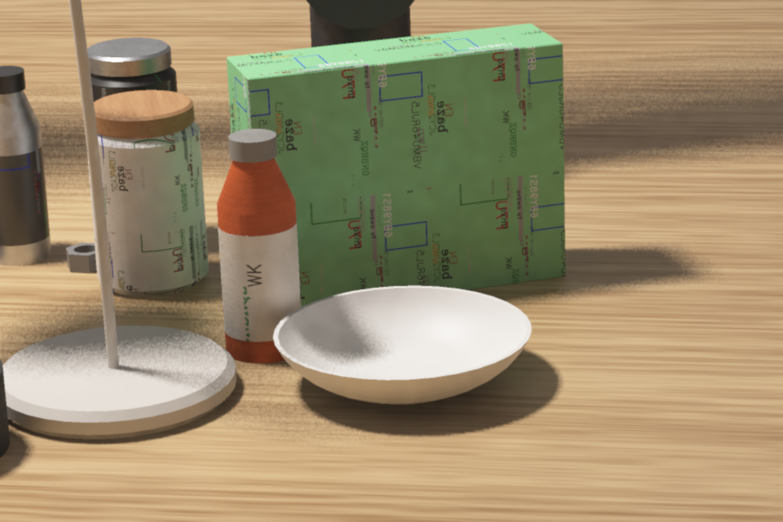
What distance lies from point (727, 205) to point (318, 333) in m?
0.41

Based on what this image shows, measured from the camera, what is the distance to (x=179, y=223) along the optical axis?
64.84 inches

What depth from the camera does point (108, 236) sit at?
165.1 centimetres

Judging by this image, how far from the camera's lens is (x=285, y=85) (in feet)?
5.14

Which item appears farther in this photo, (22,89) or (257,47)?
(257,47)

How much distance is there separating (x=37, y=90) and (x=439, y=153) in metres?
0.67

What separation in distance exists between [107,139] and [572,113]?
544 millimetres

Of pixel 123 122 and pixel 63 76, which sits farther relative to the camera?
pixel 63 76

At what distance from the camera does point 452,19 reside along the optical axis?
7.793 ft

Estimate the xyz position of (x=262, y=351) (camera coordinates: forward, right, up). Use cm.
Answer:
(153.6, -8.2, -5.8)

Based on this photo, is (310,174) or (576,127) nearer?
(310,174)

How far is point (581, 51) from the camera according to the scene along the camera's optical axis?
224.0 cm

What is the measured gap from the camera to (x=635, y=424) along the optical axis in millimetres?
1427

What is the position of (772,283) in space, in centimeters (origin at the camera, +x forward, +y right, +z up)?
(164.3, 25.9, -1.5)

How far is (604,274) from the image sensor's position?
5.485ft

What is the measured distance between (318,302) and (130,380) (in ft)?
0.47

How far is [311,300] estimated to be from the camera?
1619mm
